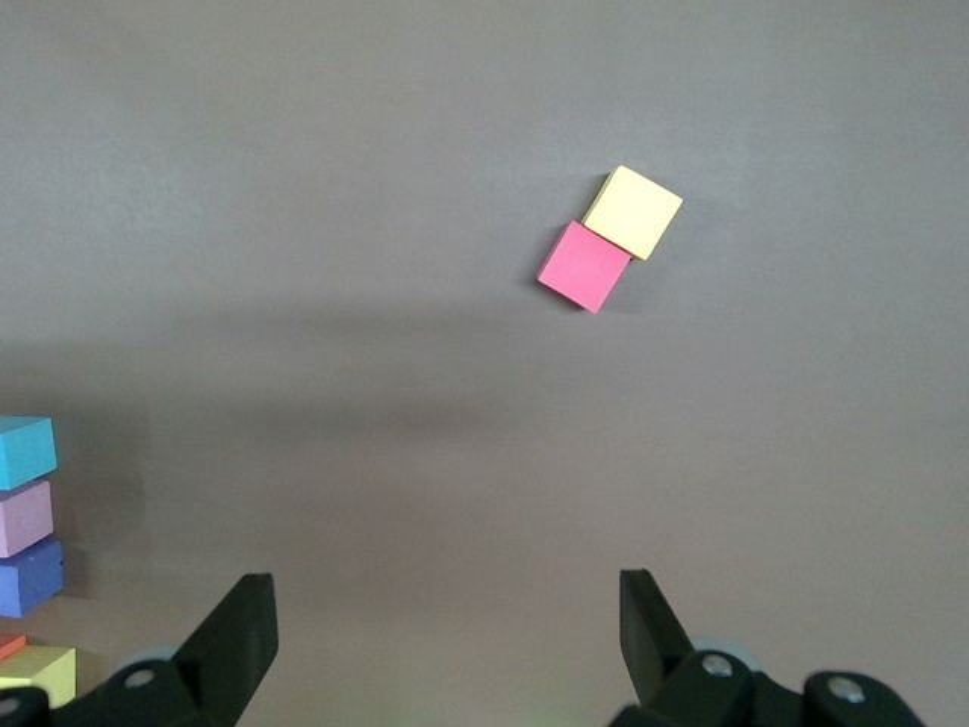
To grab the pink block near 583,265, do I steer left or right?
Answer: My answer: right.
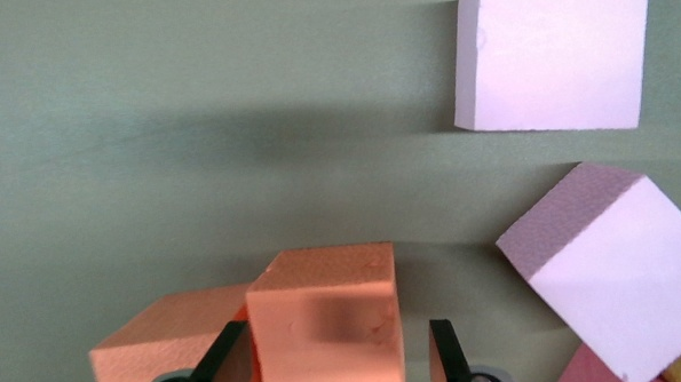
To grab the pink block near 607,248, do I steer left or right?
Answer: My answer: right.
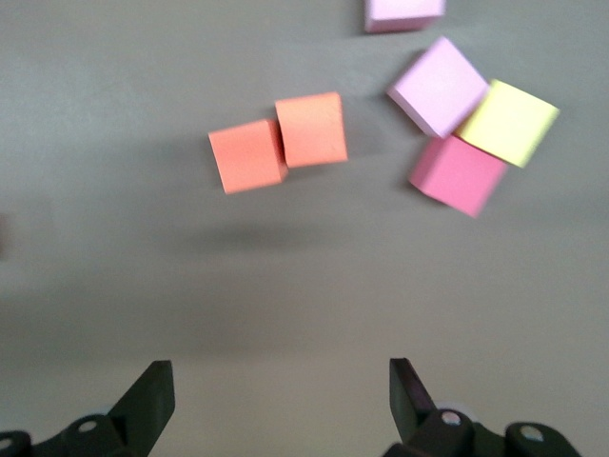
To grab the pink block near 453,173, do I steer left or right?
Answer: My answer: right.
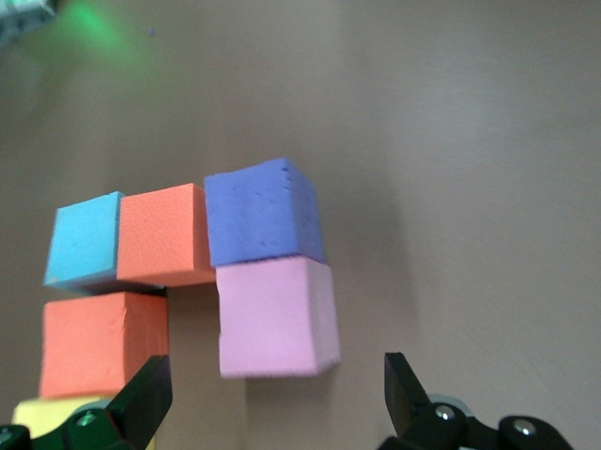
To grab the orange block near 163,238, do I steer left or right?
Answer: My answer: left.
